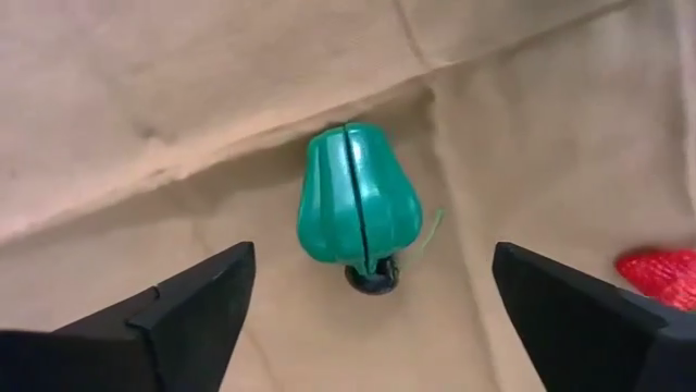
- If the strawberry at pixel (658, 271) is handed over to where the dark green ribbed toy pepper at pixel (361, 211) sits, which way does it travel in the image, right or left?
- left
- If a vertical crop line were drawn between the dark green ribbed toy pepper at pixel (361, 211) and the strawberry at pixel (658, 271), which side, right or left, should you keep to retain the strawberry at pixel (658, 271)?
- right
